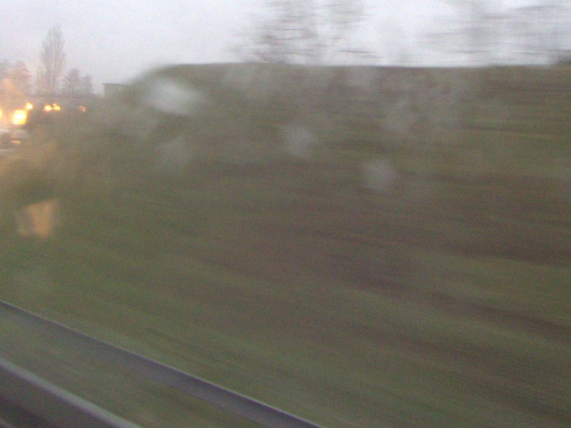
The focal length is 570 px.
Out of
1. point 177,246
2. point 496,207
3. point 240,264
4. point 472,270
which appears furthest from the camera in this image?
point 177,246

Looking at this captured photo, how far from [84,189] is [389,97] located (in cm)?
476

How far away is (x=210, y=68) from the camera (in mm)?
12021

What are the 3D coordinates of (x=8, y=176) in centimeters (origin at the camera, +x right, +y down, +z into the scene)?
(-504, -68, 1066)

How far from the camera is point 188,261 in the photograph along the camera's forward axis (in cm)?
660

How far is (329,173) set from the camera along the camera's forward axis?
23.3 feet

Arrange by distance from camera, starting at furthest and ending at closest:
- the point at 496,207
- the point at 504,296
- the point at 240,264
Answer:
1. the point at 240,264
2. the point at 496,207
3. the point at 504,296

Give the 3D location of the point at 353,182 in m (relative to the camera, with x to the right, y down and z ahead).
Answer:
(0.82, -0.37, 6.84)

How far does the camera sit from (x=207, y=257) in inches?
261

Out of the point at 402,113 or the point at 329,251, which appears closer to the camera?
the point at 329,251

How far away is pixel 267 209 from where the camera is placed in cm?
698

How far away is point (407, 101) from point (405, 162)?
1.59m

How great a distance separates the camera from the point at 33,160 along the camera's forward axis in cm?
1094

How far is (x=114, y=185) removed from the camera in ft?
28.4

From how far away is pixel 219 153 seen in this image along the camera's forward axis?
27.9 feet

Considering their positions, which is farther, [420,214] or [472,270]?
[420,214]

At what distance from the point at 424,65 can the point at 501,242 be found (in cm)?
436

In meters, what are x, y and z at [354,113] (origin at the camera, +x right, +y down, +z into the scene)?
(1.01, -1.40, 8.17)

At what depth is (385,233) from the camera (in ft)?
19.7

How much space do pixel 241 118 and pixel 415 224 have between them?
4091 mm

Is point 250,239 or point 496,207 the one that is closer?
point 496,207

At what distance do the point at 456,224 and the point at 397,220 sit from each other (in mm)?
617

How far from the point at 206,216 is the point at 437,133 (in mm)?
3114
